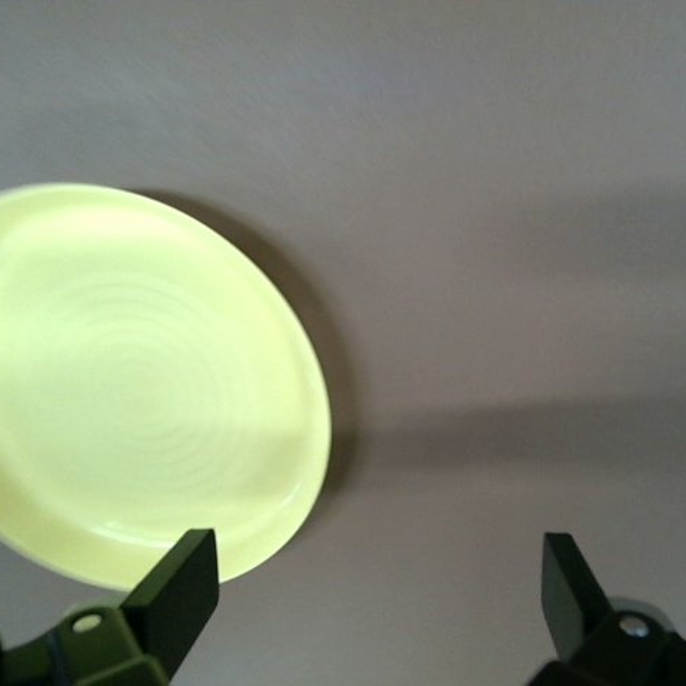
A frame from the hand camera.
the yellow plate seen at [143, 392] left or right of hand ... left
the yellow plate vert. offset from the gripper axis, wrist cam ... up by 28 mm
